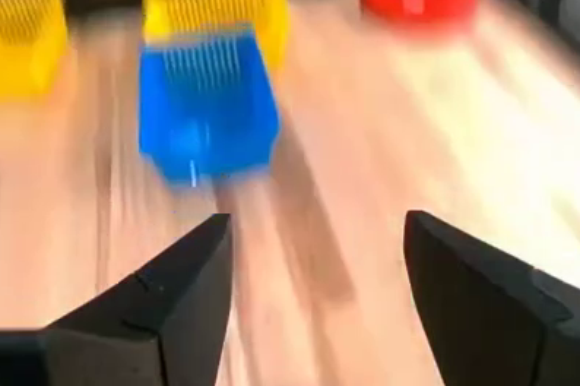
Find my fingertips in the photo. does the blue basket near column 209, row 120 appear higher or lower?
Higher
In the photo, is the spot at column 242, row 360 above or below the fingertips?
Below
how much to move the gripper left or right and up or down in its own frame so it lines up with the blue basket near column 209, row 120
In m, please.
Left: 0.083 m and down: 0.086 m
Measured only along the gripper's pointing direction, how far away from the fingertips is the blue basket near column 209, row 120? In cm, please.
About 36.4 cm
